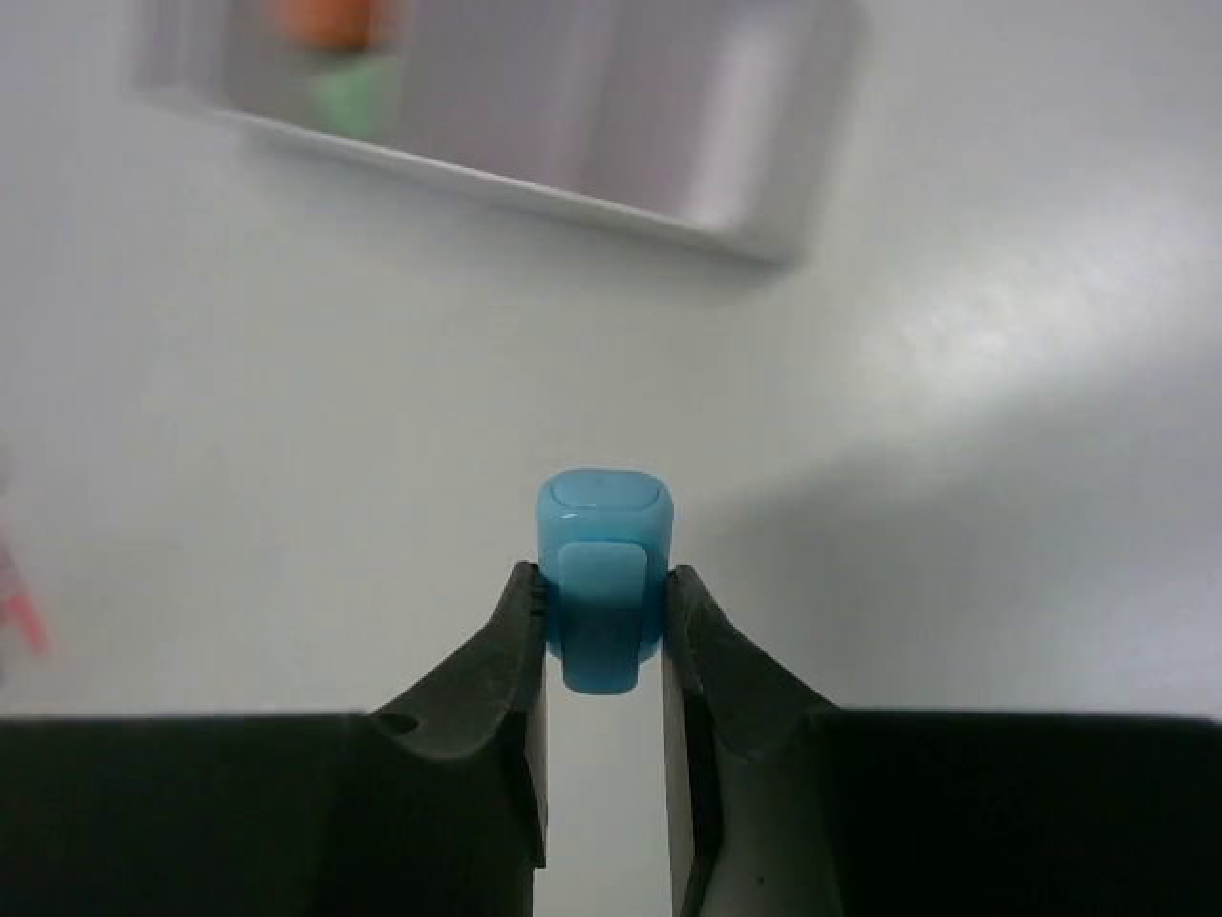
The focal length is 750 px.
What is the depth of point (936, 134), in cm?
25.7
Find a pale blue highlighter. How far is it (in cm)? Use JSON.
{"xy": [604, 524], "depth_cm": 12.5}
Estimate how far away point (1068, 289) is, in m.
0.242
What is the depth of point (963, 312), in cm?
25.7
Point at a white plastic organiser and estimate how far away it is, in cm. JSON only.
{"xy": [676, 119], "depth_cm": 29.5}
